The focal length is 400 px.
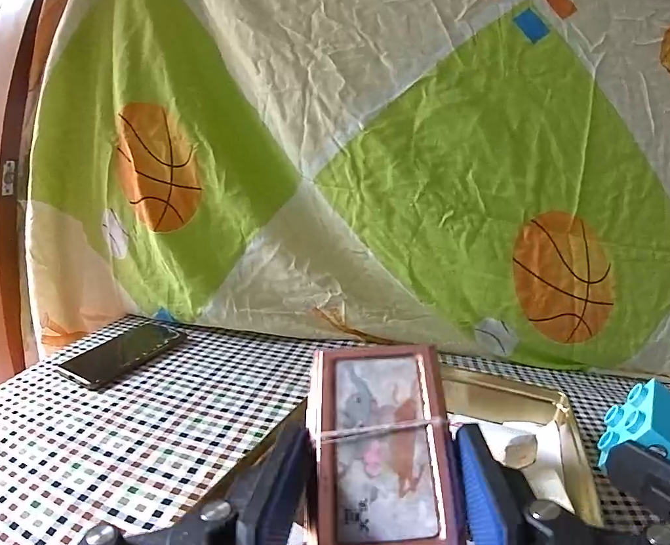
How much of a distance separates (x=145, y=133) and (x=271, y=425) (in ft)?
1.236

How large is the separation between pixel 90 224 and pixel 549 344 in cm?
64.3

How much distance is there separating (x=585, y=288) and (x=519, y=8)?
1.185 ft

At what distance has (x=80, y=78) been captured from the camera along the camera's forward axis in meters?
0.435

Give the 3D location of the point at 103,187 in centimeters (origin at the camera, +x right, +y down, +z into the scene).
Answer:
(-31.1, -12.4, 46.9)

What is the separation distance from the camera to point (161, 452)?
0.839ft

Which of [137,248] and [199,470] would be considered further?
[137,248]

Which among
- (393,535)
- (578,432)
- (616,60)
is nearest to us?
(393,535)

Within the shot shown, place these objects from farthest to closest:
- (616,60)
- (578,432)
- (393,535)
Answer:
(616,60)
(578,432)
(393,535)

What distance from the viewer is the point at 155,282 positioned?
19.02 inches

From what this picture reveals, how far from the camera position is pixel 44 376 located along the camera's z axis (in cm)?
33.0

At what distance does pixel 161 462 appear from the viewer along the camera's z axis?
0.245 m

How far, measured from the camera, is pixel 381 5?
391mm

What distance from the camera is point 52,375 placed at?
0.336 meters

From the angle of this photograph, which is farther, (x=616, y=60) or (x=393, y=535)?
(x=616, y=60)

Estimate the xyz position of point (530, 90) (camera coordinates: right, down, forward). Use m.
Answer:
(0.216, -0.219, 0.391)

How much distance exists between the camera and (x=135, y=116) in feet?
1.429

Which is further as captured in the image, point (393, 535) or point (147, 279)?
point (147, 279)

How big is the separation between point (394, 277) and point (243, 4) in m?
0.391

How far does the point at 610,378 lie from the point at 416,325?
11.60 inches

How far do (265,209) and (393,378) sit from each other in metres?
0.377

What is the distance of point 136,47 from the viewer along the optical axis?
16.53 inches

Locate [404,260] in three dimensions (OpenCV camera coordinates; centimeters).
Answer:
(8.0, -1.4, 45.9)
